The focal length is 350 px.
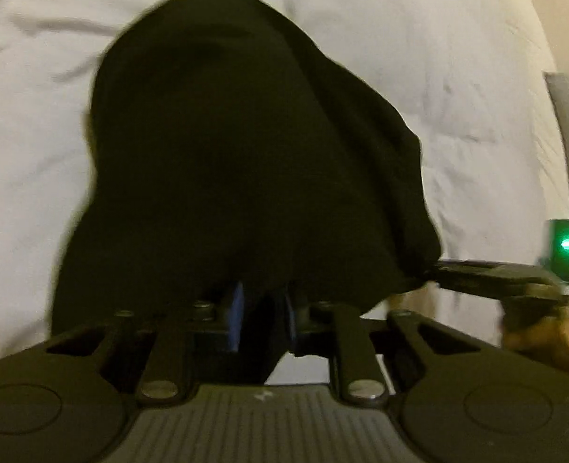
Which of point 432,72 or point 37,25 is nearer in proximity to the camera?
point 37,25

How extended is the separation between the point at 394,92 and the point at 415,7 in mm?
123

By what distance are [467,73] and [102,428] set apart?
0.540 meters

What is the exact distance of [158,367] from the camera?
66 millimetres

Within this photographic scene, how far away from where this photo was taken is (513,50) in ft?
1.986

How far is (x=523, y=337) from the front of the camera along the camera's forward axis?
23.1cm

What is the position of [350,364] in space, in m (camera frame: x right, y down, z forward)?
(0.014, 0.028, 0.069)

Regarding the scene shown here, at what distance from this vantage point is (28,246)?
13.8 centimetres

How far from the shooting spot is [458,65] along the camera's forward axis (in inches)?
15.48

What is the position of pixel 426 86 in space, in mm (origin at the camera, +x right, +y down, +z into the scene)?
(172, -167, 364)

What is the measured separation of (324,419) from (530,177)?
76.4 centimetres

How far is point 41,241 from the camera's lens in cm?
14.3

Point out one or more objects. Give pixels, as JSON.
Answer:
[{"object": "black garment", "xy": [242, 148]}]

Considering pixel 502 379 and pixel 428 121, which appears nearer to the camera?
pixel 502 379

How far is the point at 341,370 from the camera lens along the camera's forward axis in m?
0.067

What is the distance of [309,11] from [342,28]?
1.58 inches

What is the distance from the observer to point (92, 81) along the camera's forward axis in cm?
16.4
